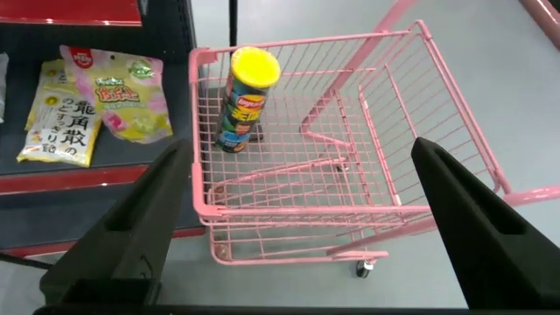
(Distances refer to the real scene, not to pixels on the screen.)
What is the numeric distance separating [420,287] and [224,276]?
74.9 centimetres

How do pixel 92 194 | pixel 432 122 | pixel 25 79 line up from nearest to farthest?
pixel 25 79 < pixel 92 194 < pixel 432 122

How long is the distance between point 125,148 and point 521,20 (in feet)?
8.86

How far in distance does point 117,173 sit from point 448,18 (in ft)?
7.22

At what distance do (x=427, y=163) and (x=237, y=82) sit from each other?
32.6 cm

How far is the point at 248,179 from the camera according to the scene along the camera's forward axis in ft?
3.64

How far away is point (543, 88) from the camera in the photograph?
179.0cm

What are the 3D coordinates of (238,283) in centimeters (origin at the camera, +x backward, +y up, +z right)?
(-101.2, -43.4, -14.2)

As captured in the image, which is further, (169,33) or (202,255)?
(202,255)

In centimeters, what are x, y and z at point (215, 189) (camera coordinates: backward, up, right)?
(-104.2, -10.6, -22.9)

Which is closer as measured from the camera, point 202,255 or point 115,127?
point 115,127

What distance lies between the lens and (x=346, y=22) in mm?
1752

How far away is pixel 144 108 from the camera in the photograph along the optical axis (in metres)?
0.56

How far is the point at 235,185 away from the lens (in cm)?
109.4

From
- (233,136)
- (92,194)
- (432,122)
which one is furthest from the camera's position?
(432,122)

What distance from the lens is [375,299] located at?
1.06m

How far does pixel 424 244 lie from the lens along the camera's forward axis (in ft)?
3.91

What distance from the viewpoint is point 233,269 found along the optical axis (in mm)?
1028

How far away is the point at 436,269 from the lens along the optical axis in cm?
115.6

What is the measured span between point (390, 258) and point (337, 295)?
10.52 inches

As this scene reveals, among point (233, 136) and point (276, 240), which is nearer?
point (233, 136)

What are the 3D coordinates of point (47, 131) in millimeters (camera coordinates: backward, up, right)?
(-593, 60, -478)

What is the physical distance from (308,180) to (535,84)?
5.550ft
